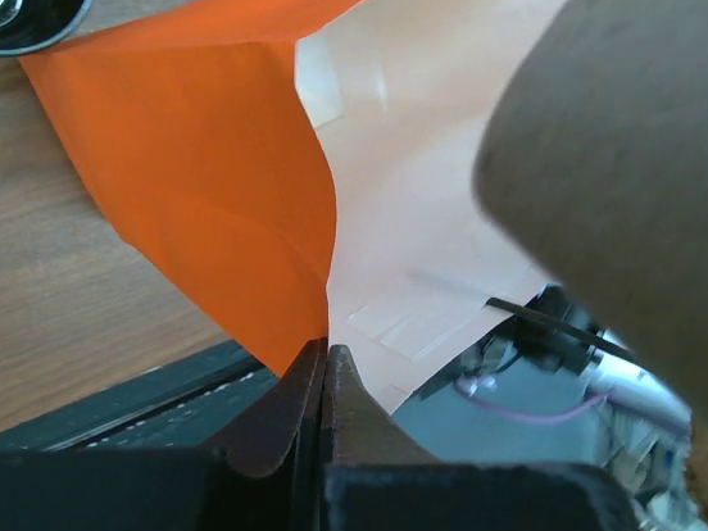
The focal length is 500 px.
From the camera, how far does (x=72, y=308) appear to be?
334mm

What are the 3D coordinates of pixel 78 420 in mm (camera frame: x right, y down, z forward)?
(-196, 110, 354)

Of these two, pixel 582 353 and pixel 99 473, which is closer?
pixel 99 473

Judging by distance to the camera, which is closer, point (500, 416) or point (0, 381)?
point (0, 381)

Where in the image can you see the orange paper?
(194,173)

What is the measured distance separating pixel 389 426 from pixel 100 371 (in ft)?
1.089

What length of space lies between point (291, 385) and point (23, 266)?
0.932 feet

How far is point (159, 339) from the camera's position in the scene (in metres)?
0.375

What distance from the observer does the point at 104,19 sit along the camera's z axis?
306mm

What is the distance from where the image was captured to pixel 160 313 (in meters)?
0.371

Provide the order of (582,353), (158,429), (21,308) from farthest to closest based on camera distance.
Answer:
(582,353) → (158,429) → (21,308)

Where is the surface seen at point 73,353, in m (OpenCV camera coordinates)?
(-0.192, 0.060, 0.341)

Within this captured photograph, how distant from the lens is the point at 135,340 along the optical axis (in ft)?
1.196

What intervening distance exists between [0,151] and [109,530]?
1.078 ft

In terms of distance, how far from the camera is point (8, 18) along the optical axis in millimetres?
269

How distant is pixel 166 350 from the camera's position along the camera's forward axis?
381 millimetres

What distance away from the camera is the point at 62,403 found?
344mm

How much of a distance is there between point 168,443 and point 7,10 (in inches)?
11.88
